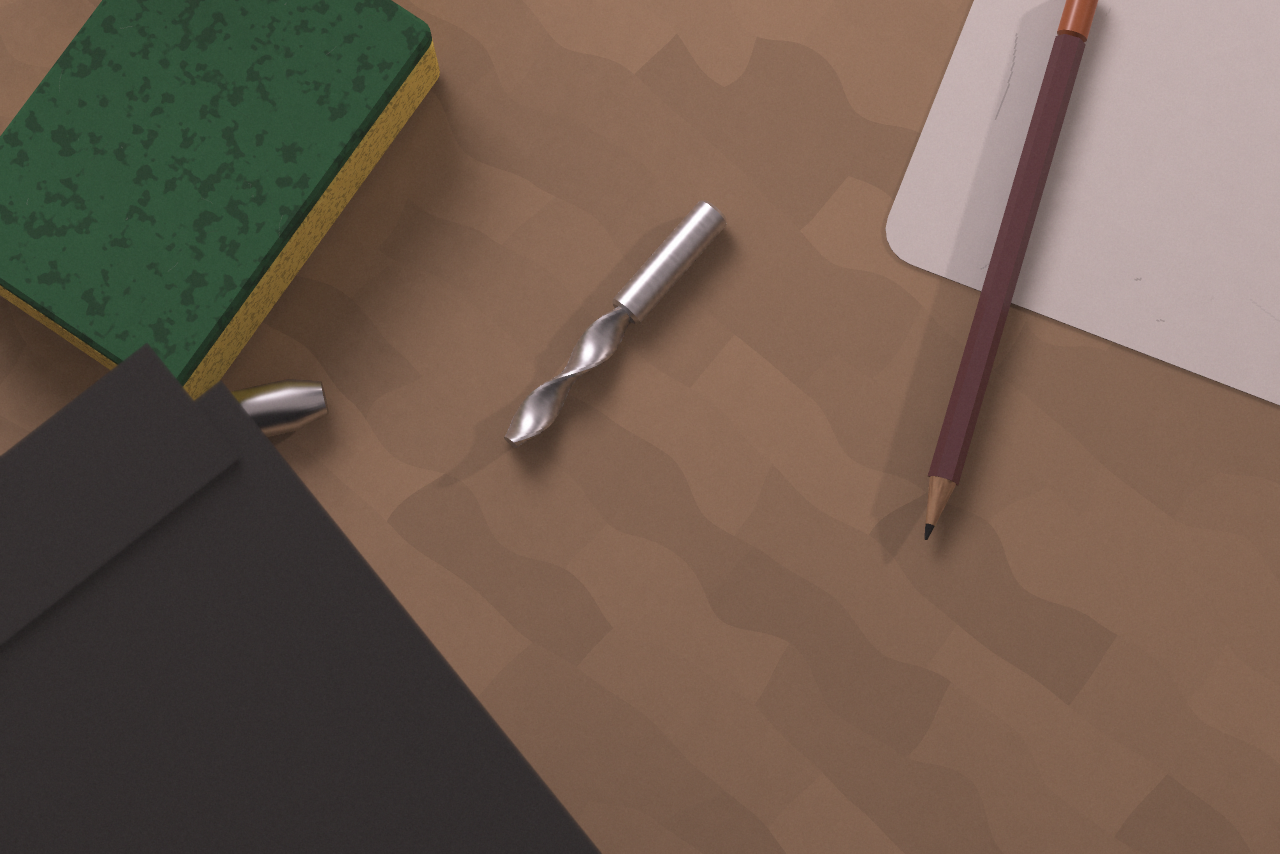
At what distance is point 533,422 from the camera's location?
66.3 cm

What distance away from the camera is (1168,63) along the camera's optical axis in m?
0.684

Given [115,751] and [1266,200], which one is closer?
[115,751]

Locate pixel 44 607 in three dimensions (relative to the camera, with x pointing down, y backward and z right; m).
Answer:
(0.018, -0.302, -0.060)

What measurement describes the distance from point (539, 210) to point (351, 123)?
2.02 inches

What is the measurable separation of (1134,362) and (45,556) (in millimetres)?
407

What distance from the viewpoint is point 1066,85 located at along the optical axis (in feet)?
2.220

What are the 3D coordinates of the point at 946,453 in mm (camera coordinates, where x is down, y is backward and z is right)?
(6, -660, 68)

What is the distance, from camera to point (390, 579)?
26.08 inches

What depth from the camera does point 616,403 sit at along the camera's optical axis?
2.198ft

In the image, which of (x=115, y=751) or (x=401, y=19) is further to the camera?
(x=401, y=19)

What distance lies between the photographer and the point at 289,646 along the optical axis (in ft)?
0.988

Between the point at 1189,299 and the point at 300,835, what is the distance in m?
0.413

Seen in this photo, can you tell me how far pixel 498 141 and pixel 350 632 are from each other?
391 millimetres

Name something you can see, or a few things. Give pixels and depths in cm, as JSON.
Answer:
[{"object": "pencil", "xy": [1007, 256], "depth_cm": 66.9}]

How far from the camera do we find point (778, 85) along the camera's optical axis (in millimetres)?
685

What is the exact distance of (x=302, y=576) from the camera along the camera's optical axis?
30.3 centimetres
